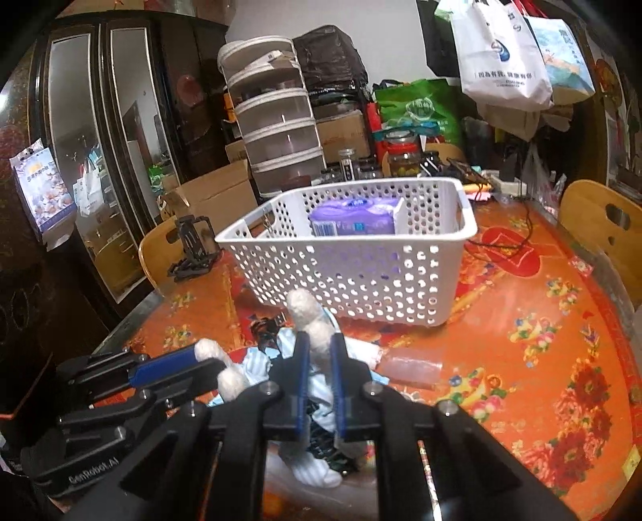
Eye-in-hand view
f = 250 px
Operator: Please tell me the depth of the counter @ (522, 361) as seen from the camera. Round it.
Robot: approximately 18 centimeters
